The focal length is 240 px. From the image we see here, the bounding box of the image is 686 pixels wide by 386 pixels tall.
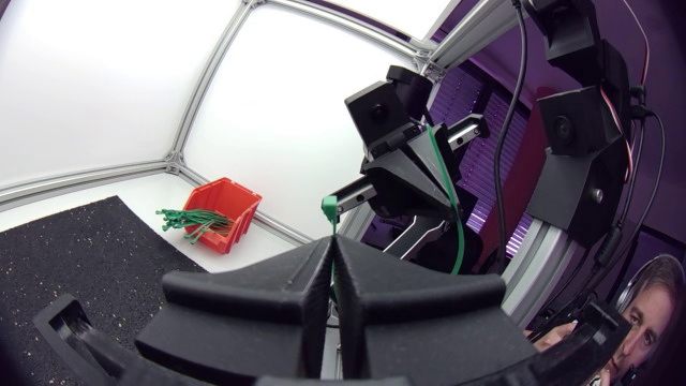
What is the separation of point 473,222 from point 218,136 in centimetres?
275.0

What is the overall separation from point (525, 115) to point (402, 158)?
3023 millimetres

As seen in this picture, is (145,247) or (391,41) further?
(391,41)

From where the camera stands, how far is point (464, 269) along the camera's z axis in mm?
1209

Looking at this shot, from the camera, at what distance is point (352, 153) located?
31.17 inches

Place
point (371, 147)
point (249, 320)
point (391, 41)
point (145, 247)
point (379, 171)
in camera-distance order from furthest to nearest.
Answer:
1. point (391, 41)
2. point (145, 247)
3. point (371, 147)
4. point (379, 171)
5. point (249, 320)

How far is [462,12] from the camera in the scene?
1502mm

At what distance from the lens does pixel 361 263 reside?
0.212 feet

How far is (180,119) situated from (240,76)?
11.25 inches

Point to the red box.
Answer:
[220, 209]

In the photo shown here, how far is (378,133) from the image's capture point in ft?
0.684

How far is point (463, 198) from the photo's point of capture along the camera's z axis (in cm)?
173.3

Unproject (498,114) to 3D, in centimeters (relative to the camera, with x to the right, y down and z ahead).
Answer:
(190.5, -69.8, 225.8)

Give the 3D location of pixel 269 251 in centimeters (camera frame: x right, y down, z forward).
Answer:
(-19.0, 22.9, 68.7)

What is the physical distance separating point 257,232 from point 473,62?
2.649 metres

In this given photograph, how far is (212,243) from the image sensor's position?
1.757ft

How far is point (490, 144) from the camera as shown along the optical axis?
7.620ft

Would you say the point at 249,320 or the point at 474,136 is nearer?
the point at 249,320
